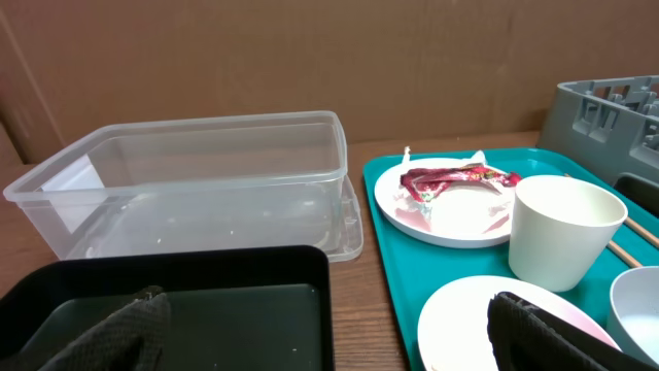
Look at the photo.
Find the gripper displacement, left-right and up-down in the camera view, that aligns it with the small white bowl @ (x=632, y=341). right by 187 mm / down by 103 mm
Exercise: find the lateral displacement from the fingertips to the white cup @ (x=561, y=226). right by 176 mm
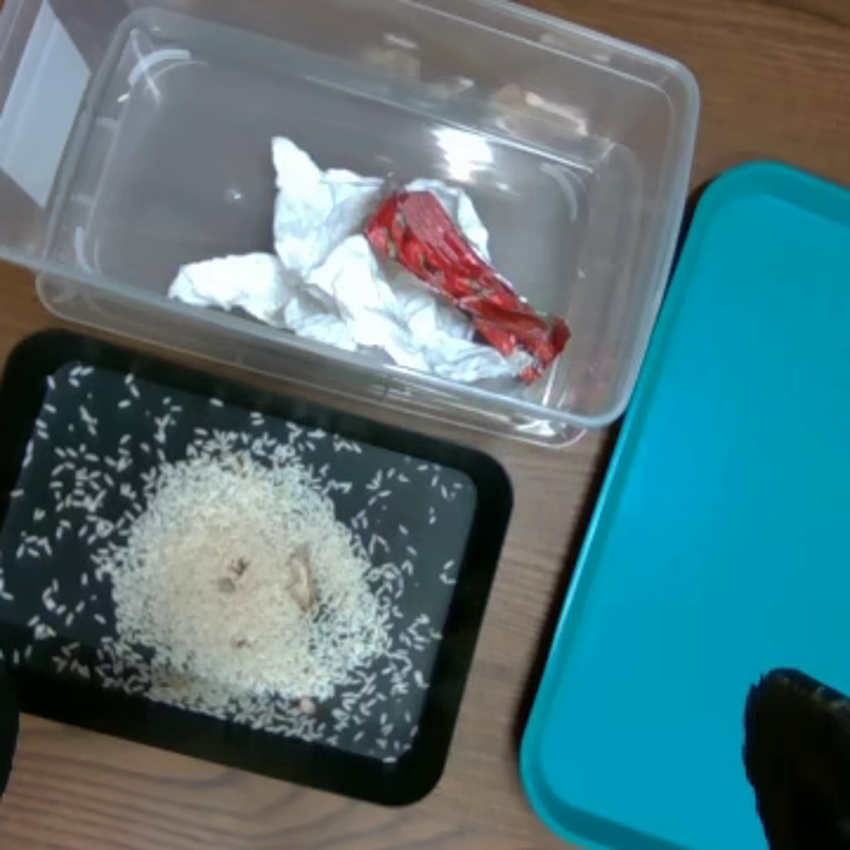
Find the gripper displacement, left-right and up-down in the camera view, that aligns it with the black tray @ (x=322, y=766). left by 34 mm / down by 277 mm
